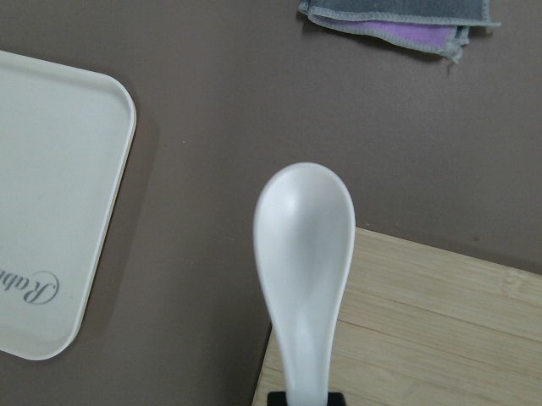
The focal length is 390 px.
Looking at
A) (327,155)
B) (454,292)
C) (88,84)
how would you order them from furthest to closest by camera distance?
(88,84)
(327,155)
(454,292)

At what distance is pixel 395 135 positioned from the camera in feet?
0.930

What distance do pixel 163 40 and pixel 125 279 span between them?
18.9 centimetres

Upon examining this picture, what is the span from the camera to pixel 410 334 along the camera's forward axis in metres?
0.257

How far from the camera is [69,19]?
0.317 meters

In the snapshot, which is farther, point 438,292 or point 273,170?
point 273,170

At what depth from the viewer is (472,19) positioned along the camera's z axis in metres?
0.275

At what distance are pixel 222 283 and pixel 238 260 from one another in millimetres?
21

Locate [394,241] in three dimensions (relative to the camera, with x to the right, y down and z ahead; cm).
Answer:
(8.2, 2.7, 26.3)

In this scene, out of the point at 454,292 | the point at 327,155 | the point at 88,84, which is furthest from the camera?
the point at 88,84

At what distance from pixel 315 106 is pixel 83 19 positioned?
0.662ft

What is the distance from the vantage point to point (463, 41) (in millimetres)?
278

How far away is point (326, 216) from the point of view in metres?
0.189

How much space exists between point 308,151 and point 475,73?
131 mm

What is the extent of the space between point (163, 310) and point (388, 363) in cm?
16.4

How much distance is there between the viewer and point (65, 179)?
1.011ft

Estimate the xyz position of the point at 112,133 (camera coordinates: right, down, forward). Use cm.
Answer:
(-12.5, -5.4, 30.6)

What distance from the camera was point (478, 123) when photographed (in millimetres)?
278

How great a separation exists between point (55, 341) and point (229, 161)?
0.629ft

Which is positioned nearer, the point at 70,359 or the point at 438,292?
the point at 438,292

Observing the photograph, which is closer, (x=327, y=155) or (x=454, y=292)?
(x=454, y=292)

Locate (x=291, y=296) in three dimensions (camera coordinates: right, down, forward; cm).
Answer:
(0.8, 3.8, 15.7)

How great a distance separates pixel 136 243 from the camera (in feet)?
0.984
